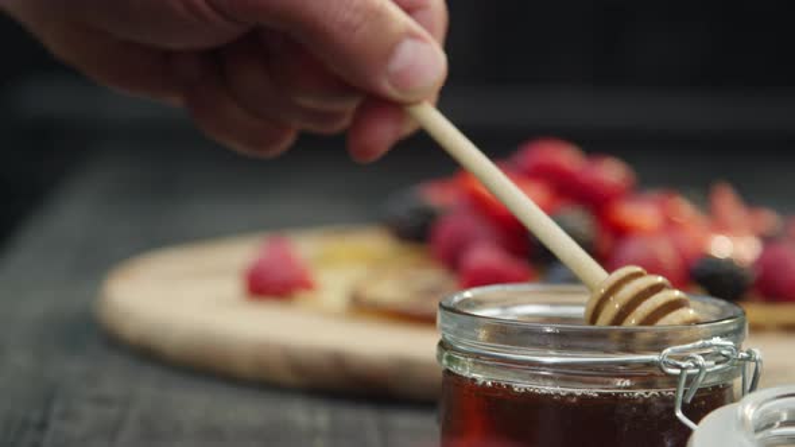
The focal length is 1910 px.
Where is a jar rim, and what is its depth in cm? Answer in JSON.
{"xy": [565, 323], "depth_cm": 50.4}
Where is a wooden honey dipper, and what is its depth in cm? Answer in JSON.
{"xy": [605, 288], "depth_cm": 47.1}
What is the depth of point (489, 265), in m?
0.740
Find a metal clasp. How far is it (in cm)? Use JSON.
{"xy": [706, 365], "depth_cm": 45.7}
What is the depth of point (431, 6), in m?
0.574
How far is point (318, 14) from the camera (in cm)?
53.7
